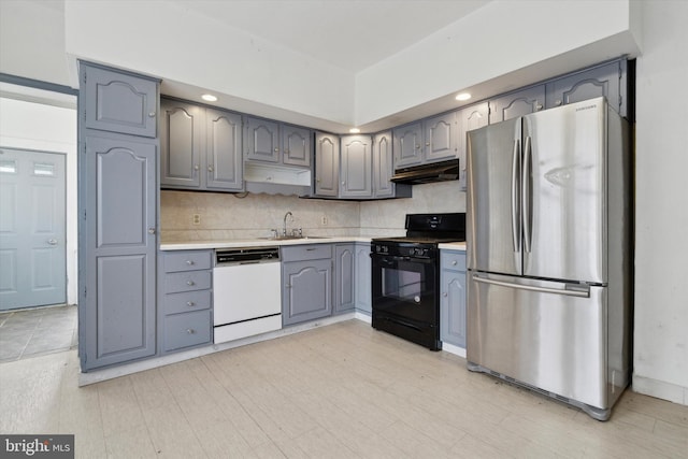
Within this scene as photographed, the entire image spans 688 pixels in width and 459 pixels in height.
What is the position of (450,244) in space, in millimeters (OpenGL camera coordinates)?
(908, -128, -2785)

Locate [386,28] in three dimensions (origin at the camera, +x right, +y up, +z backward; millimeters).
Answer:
(365, 1727, -2818)

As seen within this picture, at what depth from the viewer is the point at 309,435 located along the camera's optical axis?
1.72 meters

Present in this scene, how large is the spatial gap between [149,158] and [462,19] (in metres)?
2.68

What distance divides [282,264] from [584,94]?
9.10 ft

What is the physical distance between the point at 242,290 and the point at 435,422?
6.16 ft

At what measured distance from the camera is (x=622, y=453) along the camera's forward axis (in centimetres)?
157

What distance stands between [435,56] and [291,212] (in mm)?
2238

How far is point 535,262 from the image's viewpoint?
2.04 metres

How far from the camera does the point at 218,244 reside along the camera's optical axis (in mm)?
2775

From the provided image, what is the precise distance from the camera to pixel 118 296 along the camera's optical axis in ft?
7.73

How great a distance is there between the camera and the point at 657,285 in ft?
6.93

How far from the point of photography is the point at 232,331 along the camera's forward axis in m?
2.88

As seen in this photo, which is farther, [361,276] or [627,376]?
[361,276]

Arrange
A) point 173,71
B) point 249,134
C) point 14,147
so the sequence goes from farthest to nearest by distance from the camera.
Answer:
point 14,147 → point 249,134 → point 173,71

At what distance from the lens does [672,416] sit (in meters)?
1.88

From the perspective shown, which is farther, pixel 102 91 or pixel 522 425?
pixel 102 91

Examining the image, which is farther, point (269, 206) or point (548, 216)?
point (269, 206)

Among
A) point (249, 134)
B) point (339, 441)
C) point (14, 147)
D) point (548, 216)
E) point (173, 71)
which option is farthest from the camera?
point (14, 147)

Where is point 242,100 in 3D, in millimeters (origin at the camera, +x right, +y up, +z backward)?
(-903, 1147, -2916)

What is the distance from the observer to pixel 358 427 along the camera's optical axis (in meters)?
1.79

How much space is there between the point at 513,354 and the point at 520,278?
509 millimetres

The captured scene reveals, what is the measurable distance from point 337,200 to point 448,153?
5.56 feet
